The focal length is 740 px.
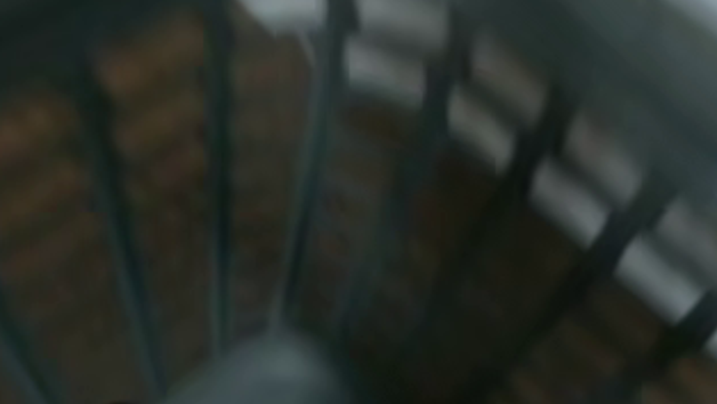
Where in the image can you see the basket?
(453, 233)

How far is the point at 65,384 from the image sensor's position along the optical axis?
260 mm

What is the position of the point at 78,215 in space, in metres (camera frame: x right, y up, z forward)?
(-0.070, -0.003, 0.207)

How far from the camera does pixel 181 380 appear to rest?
0.340 m

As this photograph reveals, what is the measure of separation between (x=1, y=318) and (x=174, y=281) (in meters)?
0.066

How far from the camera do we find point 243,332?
35.3cm

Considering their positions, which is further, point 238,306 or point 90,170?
point 238,306

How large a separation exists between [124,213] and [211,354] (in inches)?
5.48

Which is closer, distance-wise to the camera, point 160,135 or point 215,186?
point 160,135

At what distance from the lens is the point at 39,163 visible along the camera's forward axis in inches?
7.24

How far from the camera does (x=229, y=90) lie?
0.721 ft

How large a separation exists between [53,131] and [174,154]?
0.043 metres

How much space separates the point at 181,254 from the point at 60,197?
69 mm

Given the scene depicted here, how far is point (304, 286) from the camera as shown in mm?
347

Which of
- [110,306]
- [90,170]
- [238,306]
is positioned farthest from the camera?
[238,306]

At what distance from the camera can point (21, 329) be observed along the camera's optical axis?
8.72 inches

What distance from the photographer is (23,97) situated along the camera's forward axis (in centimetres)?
16.8

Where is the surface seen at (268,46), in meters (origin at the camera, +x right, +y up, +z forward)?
(-0.024, 0.044, 0.219)
